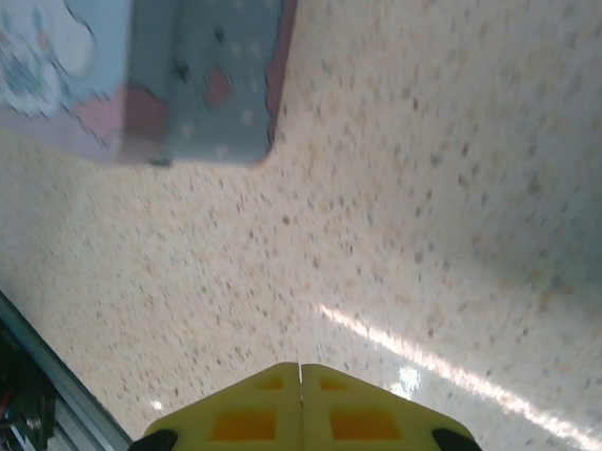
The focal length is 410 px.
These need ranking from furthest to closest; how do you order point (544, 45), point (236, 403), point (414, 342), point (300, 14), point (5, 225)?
point (5, 225)
point (300, 14)
point (414, 342)
point (544, 45)
point (236, 403)

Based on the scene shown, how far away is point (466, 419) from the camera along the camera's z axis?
0.459 ft

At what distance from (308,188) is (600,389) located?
0.119 m

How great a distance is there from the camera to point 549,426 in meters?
0.124

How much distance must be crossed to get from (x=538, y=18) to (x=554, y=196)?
52 millimetres

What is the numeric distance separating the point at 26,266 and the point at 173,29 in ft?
1.145

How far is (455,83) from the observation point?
136 mm

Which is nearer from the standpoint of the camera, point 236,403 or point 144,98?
point 236,403

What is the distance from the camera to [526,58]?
0.123 meters

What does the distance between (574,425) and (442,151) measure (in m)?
0.092

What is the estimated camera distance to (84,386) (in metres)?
0.324

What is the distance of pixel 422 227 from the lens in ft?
0.479

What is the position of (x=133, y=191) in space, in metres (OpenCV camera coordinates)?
(-0.107, -0.021, 0.260)

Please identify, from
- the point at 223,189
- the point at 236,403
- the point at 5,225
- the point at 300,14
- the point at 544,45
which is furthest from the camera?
the point at 5,225

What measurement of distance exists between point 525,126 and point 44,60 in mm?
172

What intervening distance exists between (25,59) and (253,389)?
170 mm

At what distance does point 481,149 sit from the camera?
13.3 centimetres

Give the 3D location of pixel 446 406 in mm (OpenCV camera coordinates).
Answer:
(51, 64, 144)

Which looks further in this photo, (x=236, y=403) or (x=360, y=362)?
(x=360, y=362)

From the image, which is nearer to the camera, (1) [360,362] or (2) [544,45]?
(2) [544,45]

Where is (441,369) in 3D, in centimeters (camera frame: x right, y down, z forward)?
(5.0, 5.1, 14.5)

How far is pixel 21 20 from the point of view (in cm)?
16.7

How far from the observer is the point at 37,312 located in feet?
1.235
